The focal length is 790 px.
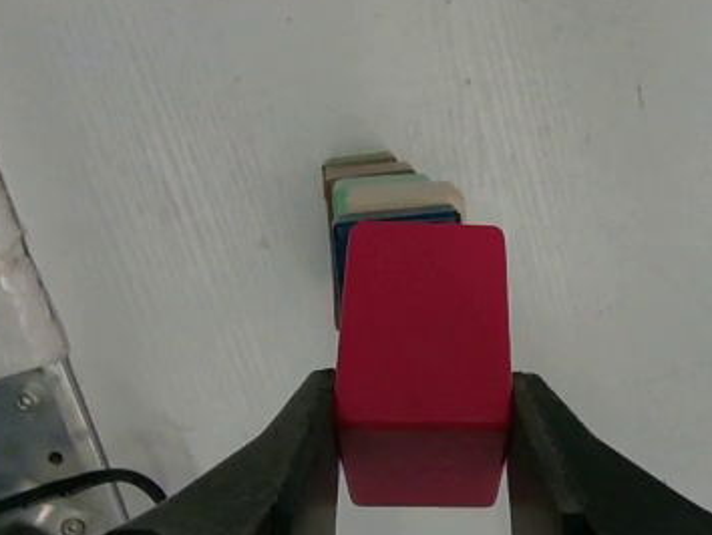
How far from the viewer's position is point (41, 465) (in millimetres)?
342

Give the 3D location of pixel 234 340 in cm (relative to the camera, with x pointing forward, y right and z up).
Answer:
(35.6, -5.3, -3.2)

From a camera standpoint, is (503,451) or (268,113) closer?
(503,451)

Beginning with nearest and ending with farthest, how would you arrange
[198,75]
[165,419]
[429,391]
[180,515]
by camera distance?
[180,515] < [429,391] < [198,75] < [165,419]

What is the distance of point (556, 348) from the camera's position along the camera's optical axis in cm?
36.0

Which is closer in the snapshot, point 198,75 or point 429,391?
point 429,391

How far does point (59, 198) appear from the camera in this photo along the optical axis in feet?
1.12

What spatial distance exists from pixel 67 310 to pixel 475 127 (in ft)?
0.63

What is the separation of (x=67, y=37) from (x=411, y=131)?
143 millimetres

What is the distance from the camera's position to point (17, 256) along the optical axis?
1.127 feet

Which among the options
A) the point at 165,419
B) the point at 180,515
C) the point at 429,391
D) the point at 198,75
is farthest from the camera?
the point at 165,419

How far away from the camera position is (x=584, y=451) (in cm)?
9.8

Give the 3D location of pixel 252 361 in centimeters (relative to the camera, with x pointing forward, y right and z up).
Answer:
(35.8, -4.5, -4.2)

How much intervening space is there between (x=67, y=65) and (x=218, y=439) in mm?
171

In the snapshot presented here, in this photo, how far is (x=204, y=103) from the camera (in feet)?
1.10

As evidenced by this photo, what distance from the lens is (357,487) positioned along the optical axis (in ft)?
0.49

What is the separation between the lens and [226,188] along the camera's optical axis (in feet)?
1.12

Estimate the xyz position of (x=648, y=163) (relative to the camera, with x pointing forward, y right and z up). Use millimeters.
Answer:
(342, 130, 46)

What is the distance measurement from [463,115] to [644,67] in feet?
0.27

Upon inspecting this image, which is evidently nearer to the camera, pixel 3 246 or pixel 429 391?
pixel 429 391

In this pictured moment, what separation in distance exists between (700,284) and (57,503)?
300mm

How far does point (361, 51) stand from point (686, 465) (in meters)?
0.25

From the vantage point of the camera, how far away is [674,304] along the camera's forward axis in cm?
35.6
